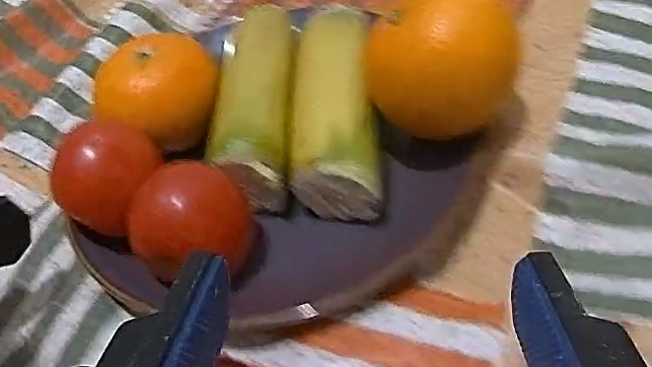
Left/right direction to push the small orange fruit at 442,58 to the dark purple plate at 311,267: left.
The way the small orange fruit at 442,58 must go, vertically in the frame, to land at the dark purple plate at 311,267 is down.
